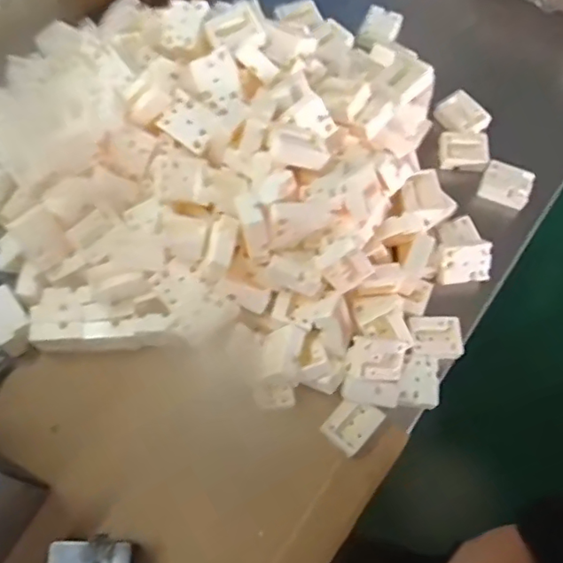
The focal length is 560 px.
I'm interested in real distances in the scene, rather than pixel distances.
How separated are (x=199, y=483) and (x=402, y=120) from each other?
0.989ft

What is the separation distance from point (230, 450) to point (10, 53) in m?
0.375

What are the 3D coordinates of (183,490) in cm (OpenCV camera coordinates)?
(-6.9, 14.7, 36.9)

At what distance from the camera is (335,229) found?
14.80 inches

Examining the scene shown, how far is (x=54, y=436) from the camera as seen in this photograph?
1.192 feet

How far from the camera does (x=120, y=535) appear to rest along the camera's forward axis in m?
0.343

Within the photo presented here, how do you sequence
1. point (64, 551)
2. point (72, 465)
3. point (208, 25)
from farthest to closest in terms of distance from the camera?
point (208, 25)
point (72, 465)
point (64, 551)

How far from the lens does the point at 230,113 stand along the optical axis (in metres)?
0.386

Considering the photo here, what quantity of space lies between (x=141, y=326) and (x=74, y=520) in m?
0.136

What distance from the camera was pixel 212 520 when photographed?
36.0cm

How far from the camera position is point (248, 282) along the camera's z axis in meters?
0.373

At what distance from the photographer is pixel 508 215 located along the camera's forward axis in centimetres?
47.2

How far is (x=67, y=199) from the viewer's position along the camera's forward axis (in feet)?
1.271

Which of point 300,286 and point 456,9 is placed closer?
point 300,286

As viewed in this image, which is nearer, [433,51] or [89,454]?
[89,454]

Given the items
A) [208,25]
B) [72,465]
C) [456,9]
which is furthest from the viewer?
[456,9]

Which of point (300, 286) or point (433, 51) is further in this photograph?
point (433, 51)

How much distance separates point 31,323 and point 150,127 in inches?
6.10

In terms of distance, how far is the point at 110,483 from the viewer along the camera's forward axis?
1.181 feet

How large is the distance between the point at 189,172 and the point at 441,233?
19.4 cm

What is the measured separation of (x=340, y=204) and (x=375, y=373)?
11.3cm

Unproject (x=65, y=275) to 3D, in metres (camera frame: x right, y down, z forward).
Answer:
(-0.151, -0.003, 0.384)

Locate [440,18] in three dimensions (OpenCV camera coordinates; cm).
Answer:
(15.9, -26.2, 62.3)
